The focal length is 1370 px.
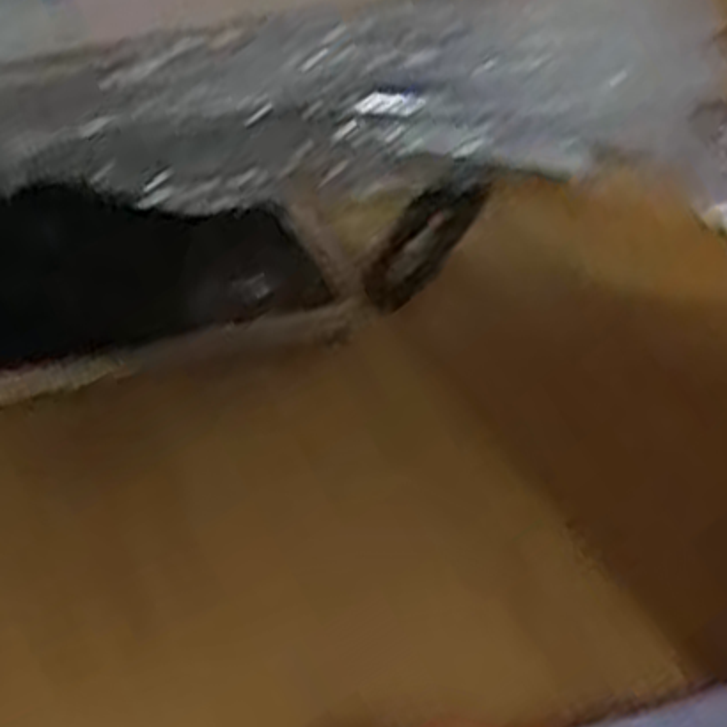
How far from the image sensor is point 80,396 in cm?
42.3

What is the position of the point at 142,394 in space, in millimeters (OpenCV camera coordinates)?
(-70, 10, 432)

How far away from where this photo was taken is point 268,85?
50.6 cm

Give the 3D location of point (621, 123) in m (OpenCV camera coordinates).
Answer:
(0.100, -0.093, 0.561)

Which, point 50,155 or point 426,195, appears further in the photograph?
point 426,195

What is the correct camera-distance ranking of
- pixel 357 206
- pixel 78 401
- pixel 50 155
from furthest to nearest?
pixel 357 206, pixel 50 155, pixel 78 401

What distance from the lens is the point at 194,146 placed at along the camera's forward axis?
0.501 m

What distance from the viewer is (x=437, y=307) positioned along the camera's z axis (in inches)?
19.47

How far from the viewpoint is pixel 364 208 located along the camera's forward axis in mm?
530

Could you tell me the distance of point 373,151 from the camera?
52.6cm

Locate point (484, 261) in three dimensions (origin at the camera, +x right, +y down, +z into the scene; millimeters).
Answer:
(44, -37, 516)

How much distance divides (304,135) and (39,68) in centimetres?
9.8

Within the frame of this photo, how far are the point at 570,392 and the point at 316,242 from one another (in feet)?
0.362

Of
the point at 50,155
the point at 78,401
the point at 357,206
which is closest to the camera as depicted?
the point at 78,401

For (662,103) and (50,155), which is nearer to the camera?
(50,155)

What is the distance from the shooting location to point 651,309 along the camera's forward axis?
0.521 meters

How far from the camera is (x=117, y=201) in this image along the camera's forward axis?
490 millimetres

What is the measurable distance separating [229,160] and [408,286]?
0.081m

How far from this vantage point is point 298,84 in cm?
51.1

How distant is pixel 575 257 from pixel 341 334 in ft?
0.348

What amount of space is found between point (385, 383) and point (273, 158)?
98mm

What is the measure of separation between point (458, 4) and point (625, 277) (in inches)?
4.65
